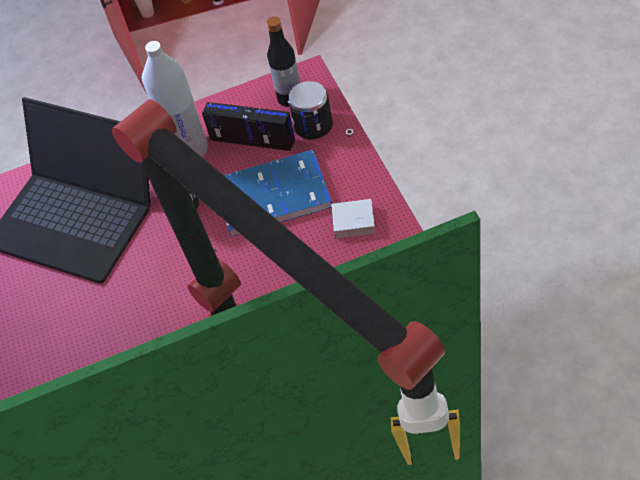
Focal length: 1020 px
**which one closer to camera, the bottle at column 173, row 96 or the spot at column 432, row 169? Answer in a sentence.**
I'd say the bottle at column 173, row 96.

**Would you say the spot at column 450, row 427 is behind the jar at column 310, row 110, depth-wise, from the camera's view? Return a boolean.**
False

**Checking: how far is the box at column 353, row 218 from my camera right now (feet)? Tell me briefly.**
Estimated at 6.8ft.

**Please tell me the depth of the spot at column 451, row 71 as seen from the camera. (Unit: feet) Tell me briefly.**
11.7ft or so.

**Which is the closer of the two, the spot at column 34, row 143 or the spot at column 24, row 403? Answer in a sentence.**
The spot at column 24, row 403 is nearer the lens.

**So how far away from us is the spot at column 15, row 251 in this picture (feet)? Tell me briefly.**
7.1ft.

**What is the depth value of the spot at column 105, row 255 (feet)? Tell me briefly.**
7.0ft from the camera.

